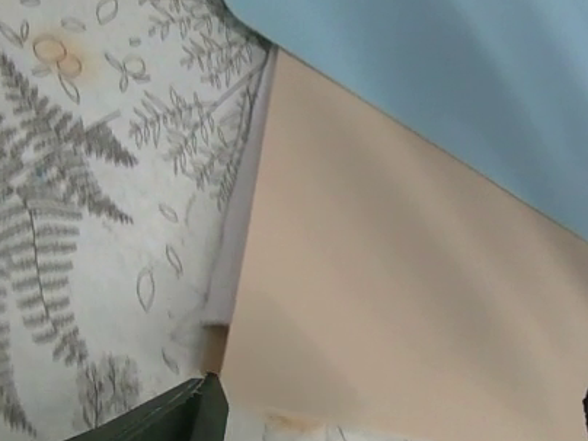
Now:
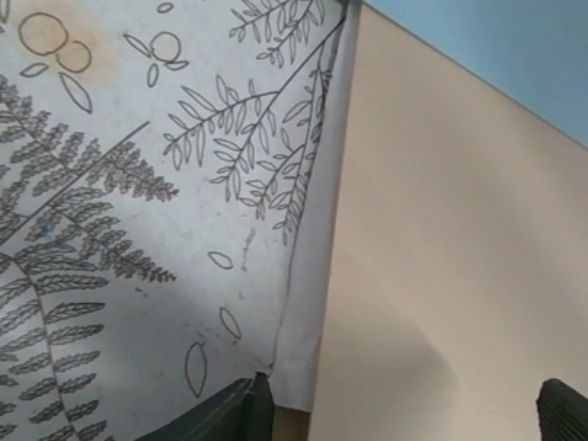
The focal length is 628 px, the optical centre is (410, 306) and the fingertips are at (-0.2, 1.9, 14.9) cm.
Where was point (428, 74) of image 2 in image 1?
[332, 102]
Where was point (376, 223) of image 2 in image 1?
[291, 222]
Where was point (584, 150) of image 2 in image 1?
[472, 172]
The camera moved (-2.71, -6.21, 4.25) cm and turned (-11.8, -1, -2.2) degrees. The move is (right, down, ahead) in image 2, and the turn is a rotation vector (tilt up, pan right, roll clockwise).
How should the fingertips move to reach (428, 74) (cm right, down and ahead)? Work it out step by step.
In image 1: (332, 102)
Lens distortion: small
Corrected for the turn = (332, 102) rotated by (11.8, 1, 2.2) degrees = (347, -56)
Shift in y = -56 − 74 = -130 px
Pixels from centre = -56 − 306 = -362 px
Depth = (focal length × move down − pixels from centre × move ahead) / shift = (628 × (-6.21) − (-362) × 4.25) / (-130) = (-3899.88 − (-1538.5)) / (-130) = -2361.38 / (-130) = 18.2 cm
Right of the camera = (x − centre x) × depth / focal length = (428 − 410) × 18.2 / 628 = 0.5 cm
Down from the camera = (y − centre y) × depth / focal length = (74 − 306) × 18.2 / 628 = -6.7 cm
Offset = (right, down, depth) − fingertips = (0.5, -6.7, 18.2) − (-0.2, 1.9, 14.9) = (0.7, -8.6, 3.3) cm
Between the fingers? no
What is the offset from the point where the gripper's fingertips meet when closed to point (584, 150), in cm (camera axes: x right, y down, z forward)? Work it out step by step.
In image 1: (472, 172)
Lens distortion: small
Corrected for the turn = (472, 172) rotated by (11.8, 1, 2.2) degrees = (496, 31)
Shift in y = 31 − 150 = -119 px
Pixels from centre = 31 − 306 = -275 px
Depth = (focal length × move down − pixels from centre × move ahead) / shift = (628 × (-6.21) − (-275) × 4.25) / (-119) = (-3899.88 − (-1168.75)) / (-119) = -2731.13 / (-119) = 23.0 cm
Right of the camera = (x − centre x) × depth / focal length = (584 − 410) × 23.0 / 628 = 6.4 cm
Down from the camera = (y − centre y) × depth / focal length = (150 − 306) × 23.0 / 628 = -5.7 cm
Offset = (right, down, depth) − fingertips = (6.4, -5.7, 23.0) − (-0.2, 1.9, 14.9) = (6.6, -7.6, 8.1) cm
Between the fingers? no
